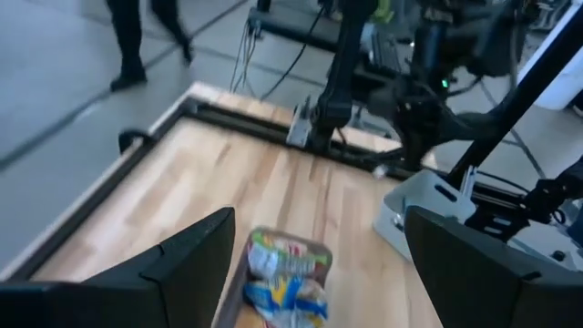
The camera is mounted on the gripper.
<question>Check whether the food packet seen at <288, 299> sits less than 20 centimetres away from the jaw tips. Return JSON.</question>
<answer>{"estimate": false}</answer>
